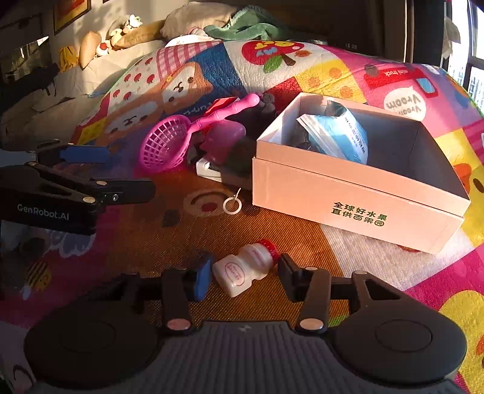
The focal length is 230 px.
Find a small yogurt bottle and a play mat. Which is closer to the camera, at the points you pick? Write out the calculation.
Small yogurt bottle: at (246, 269), depth ≈ 14.1 cm
Play mat: at (151, 236), depth ≈ 19.1 cm
Depths: 14.1 < 19.1
Closer: small yogurt bottle
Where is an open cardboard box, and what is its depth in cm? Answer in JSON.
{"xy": [357, 199], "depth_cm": 16.5}
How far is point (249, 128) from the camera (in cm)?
24.5
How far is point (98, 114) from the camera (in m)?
0.550
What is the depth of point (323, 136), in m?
0.219
